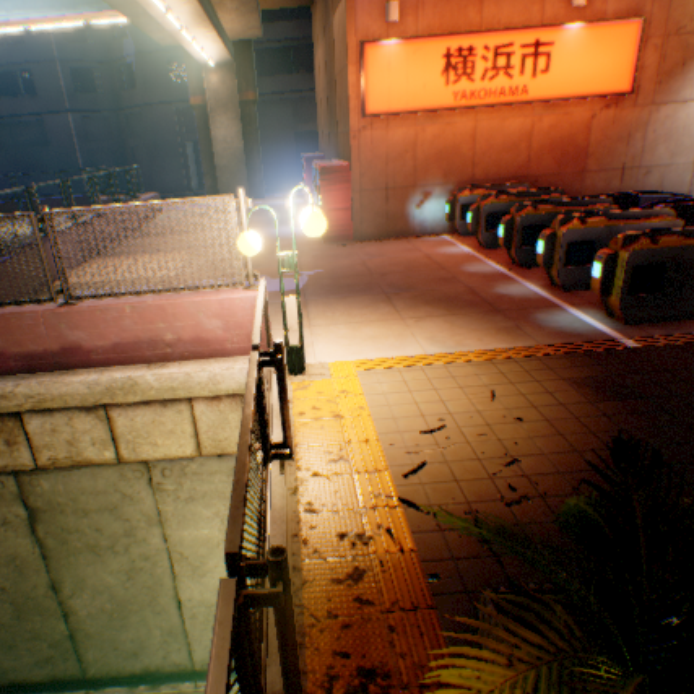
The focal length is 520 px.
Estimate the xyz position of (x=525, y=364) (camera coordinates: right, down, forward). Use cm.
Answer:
(217, 24, 668)

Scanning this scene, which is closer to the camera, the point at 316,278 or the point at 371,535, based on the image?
the point at 371,535

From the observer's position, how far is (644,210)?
9288 mm

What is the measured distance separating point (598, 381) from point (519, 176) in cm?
1000

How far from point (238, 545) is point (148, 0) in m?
15.0

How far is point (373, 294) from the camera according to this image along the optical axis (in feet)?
32.2

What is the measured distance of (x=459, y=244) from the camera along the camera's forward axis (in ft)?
44.7

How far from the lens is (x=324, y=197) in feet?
47.3

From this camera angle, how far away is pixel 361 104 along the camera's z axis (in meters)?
13.4

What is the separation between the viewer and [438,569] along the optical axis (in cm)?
358

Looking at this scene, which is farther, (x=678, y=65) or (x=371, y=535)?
(x=678, y=65)

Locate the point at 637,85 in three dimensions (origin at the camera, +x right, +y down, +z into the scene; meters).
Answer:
(7.24, -6.55, 14.31)

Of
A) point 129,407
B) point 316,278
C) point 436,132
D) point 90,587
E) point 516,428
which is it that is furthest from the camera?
point 436,132

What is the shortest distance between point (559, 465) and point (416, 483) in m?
1.27

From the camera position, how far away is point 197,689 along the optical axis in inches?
352

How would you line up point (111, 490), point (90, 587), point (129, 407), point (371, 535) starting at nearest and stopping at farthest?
1. point (371, 535)
2. point (129, 407)
3. point (111, 490)
4. point (90, 587)

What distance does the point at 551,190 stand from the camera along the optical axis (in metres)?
12.7

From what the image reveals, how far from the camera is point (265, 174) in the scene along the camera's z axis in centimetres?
3728

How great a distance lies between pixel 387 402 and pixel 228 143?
76.5 ft

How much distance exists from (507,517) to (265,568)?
244cm

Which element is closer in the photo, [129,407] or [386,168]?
[129,407]

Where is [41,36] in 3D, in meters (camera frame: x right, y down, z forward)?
(-19.56, -19.75, 32.18)

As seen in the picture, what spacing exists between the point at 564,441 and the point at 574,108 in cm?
1215
